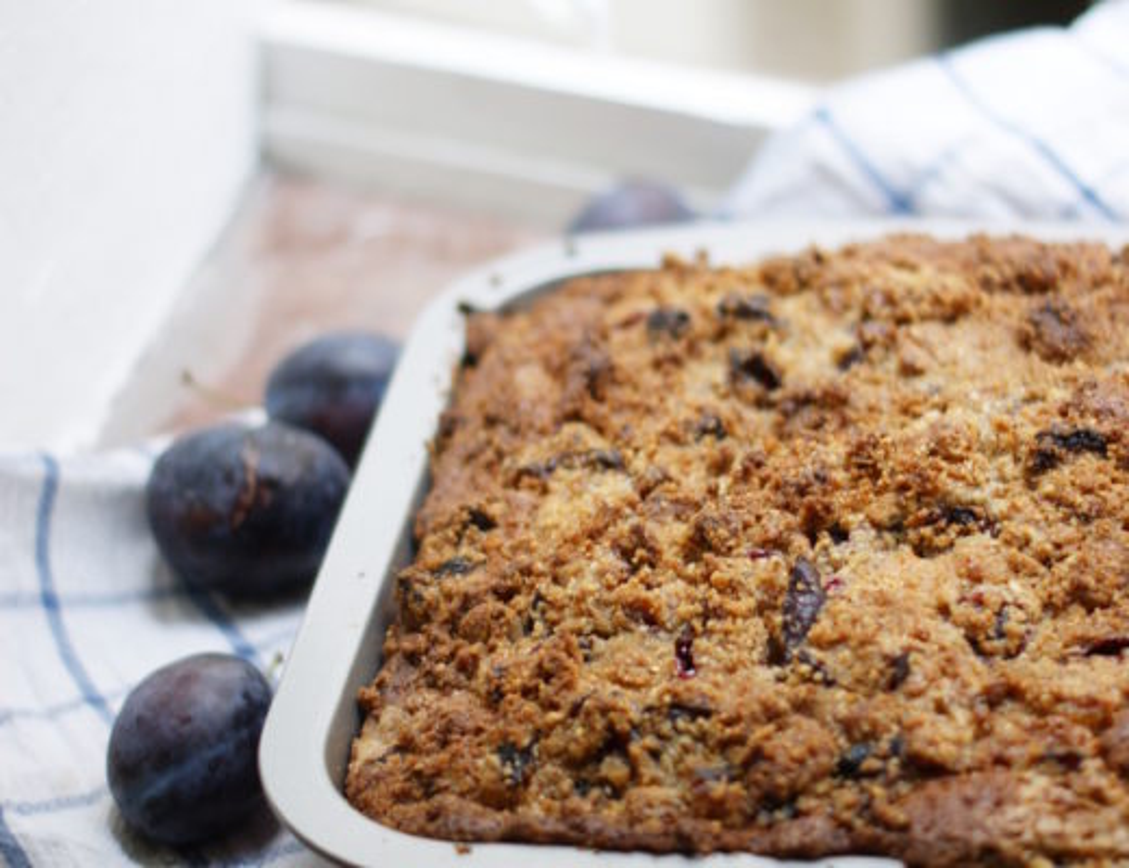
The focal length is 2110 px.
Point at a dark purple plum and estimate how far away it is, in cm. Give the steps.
Location: (246, 506)
Edge pixels: (150, 524), (348, 487)
Apparent size = √((348 − 150)² + (524 − 487)²) = 201 px
Physical size ≈ 4.7 cm
Distance = focal length × physical size ÷ apparent size = 2110 × 4.7 ÷ 201 = 49.3 cm
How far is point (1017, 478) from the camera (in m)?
0.423
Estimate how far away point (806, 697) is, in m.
0.395
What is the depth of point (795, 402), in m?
0.449
